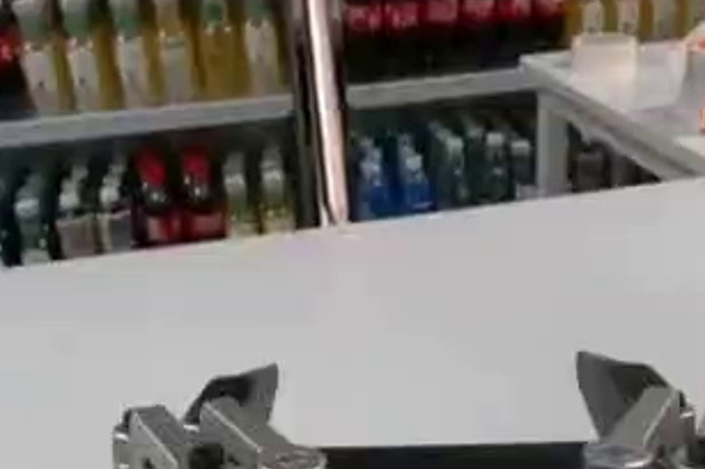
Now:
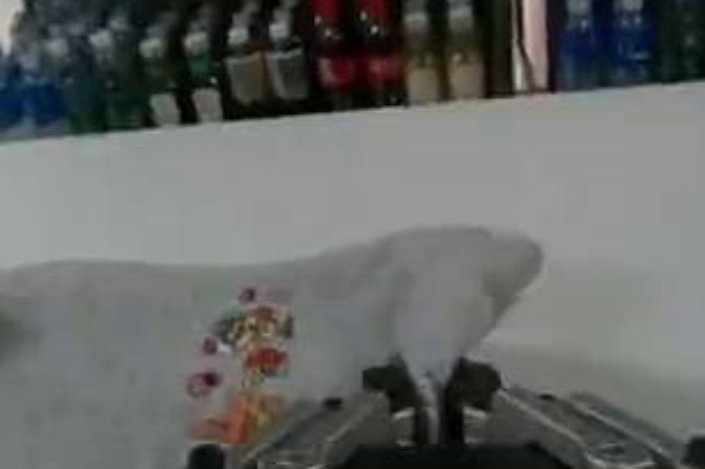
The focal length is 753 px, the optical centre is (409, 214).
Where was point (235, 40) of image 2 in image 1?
[65, 204]
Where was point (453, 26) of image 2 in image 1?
[267, 186]
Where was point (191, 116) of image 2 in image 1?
hidden
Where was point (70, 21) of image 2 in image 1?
out of view
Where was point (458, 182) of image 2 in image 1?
[292, 279]
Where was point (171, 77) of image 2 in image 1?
out of view
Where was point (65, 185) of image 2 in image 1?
out of view
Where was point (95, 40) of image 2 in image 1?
out of view
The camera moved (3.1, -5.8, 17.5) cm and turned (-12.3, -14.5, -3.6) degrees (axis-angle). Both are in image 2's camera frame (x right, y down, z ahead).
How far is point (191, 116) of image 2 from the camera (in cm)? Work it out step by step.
Match in image 1: hidden, so can't triangulate
Depth ≈ 128.4 cm
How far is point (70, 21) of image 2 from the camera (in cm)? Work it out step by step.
Match in image 1: out of view, so can't triangulate
Depth ≈ 133.4 cm
